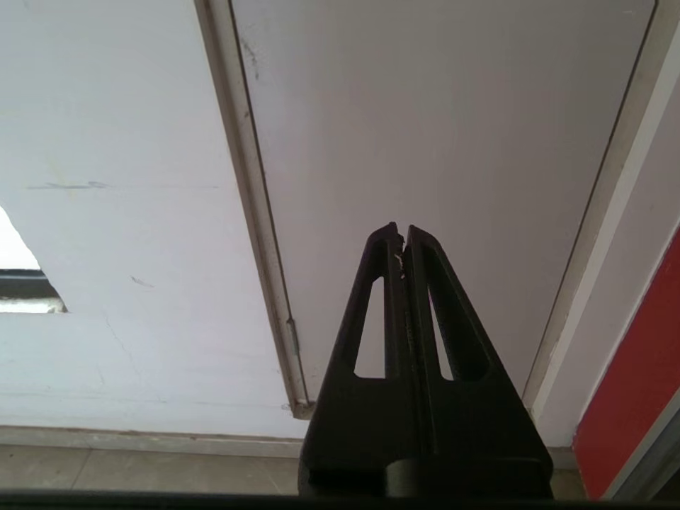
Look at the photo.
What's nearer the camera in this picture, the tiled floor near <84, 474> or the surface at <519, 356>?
The surface at <519, 356>.
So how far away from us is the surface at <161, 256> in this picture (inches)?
Approximately 31.0 in.
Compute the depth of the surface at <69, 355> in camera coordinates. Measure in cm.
Approximately 99.6 cm.
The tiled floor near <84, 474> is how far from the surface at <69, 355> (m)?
Approximately 0.392 m.
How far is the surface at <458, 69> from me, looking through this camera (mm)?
Approximately 582 mm.
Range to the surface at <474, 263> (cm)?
Approximately 77.6 cm.
